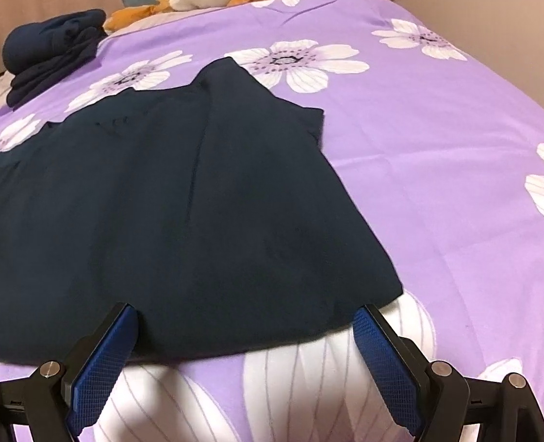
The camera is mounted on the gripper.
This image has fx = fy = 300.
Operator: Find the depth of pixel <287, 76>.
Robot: I'd say 339 millimeters.
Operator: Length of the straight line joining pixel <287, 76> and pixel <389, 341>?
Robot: 332 millimeters or so.
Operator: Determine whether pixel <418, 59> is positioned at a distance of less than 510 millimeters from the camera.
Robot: Yes
